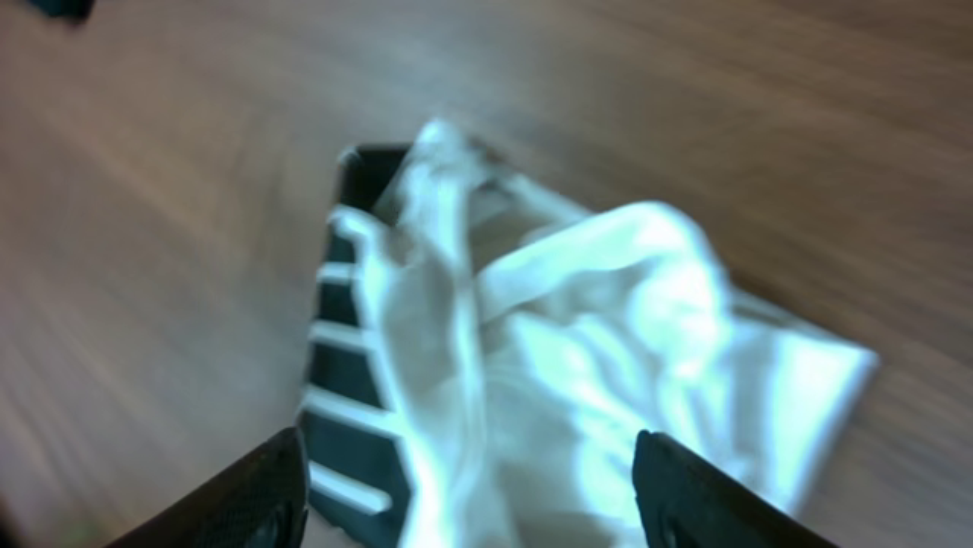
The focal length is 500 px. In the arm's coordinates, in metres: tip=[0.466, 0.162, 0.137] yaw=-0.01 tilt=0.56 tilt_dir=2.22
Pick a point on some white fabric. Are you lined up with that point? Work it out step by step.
White fabric: at (563, 332)
Going straight down, the gripper lands at: (580, 361)
Gap right in the image ~ -0.008 m
Gap up in the image ~ 0.011 m
Image right, in the arm's axes = (cos(yaw), sin(yaw)) = (cos(-0.01), sin(-0.01)) = (1.000, -0.010)
Image up, in the arm's axes = (-sin(yaw), cos(yaw)) = (0.010, 1.000)
Move = gap right * image right + gap up * image up = -0.008 * (1.000, -0.010) + 0.011 * (0.010, 1.000) = (-0.008, 0.011) m
Target = tip + move = (0.466, 0.162) + (-0.008, 0.011) = (0.458, 0.173) m
Length of the move = sqrt((-0.008)**2 + 0.011**2) = 0.014 m
Lined up (within 0.02 m)? 0.014 < 0.02, so yes
